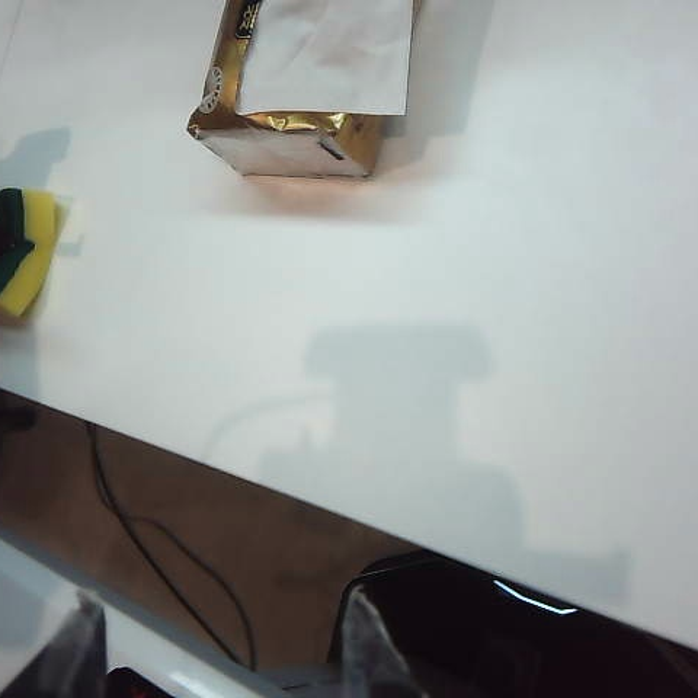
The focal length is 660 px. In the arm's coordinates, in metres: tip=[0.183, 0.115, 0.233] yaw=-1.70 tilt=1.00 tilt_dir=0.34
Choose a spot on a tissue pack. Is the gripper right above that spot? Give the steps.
Tissue pack: at (304, 87)
Where the gripper would land: (585, 577)
Gap right in the image ≈ -0.092 m
Gap up in the image ≈ 0.226 m
Image right, in the arm's axes = (cos(yaw), sin(yaw)) = (cos(-1.70), sin(-1.70)) = (-0.129, -0.992)
Image up, in the arm's axes = (-sin(yaw), cos(yaw)) = (0.992, -0.129)
Move = gap right × image right + gap up × image up = -0.092 × (-0.129, -0.992) + 0.226 × (0.992, -0.129) = (0.236, 0.062) m
New position = tip + move = (0.183, 0.115) + (0.236, 0.062) = (0.419, 0.177) m
Length of the move = √(0.236² + 0.062²) = 0.244 m
Lined up (within 0.02 m)? 0.244 ≥ 0.02, so no
